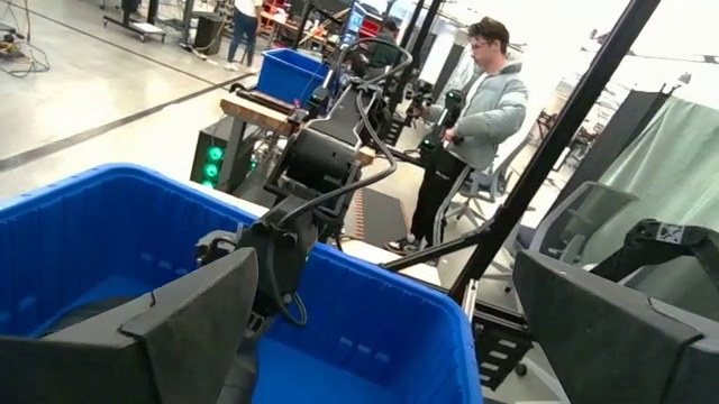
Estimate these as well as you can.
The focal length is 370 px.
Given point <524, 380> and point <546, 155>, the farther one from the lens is point <524, 380>.
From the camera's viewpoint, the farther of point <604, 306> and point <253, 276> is point <253, 276>.
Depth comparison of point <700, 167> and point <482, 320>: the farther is point <700, 167>.
